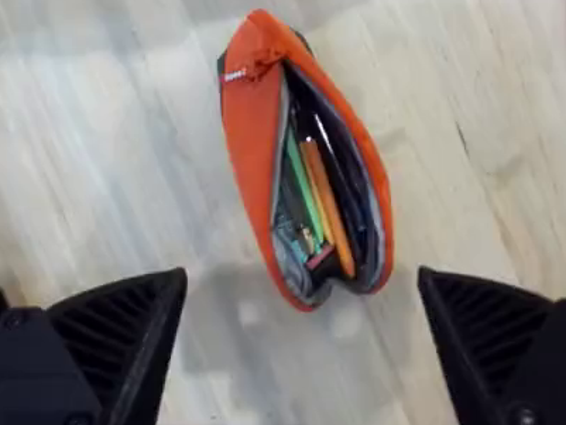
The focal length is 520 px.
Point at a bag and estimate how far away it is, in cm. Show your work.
Pixel: (260, 160)
Edges: (235, 178), (367, 134)
Apparent size = √((367 - 235)² + (178 - 134)²) = 139 px
Physical size ≈ 9.7 cm
Depth = focal length × physical size / apparent size = 520 × 9.7 / 139 = 36.3 cm
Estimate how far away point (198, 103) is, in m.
0.432
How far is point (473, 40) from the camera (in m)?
0.449
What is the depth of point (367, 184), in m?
0.355
